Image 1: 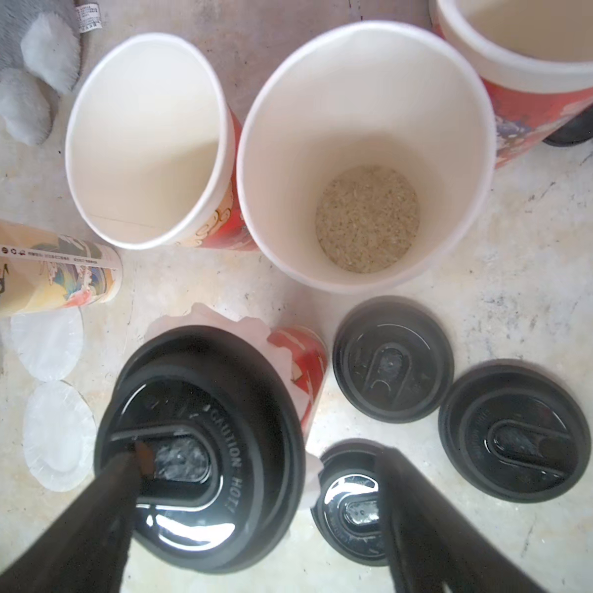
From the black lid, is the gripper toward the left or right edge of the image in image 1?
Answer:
left
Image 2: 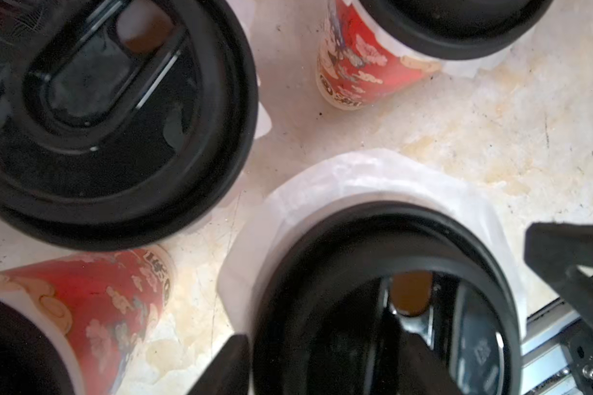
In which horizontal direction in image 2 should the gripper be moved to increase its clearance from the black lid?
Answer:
right
